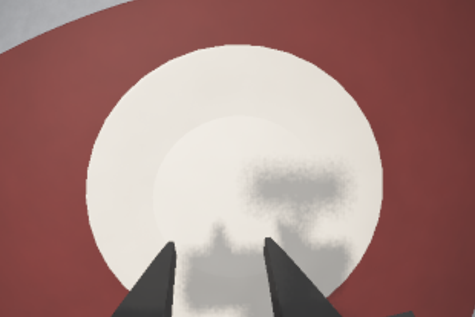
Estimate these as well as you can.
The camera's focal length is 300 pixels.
is the plate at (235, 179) more right than the gripper fingers
Yep
What left-right shift would put the TCP in line with the point at (5, 147)? Round it. Tell me briefly.
Looks like 20 cm to the left.
Lateral shift needed to align the end effector with the point at (34, 89)? Round it. Tell me briefly.
Maybe 16 cm to the left.
